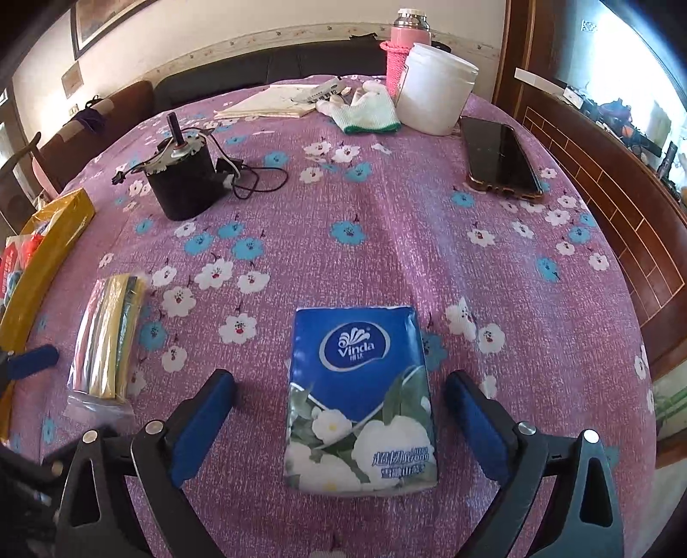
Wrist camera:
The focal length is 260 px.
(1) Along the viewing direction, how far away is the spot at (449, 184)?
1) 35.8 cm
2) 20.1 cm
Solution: 2
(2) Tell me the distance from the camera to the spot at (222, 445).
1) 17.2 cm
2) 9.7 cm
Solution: 2
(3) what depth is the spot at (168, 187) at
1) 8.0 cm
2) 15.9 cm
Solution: 2
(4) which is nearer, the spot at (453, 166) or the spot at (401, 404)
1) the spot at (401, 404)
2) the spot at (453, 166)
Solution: 1
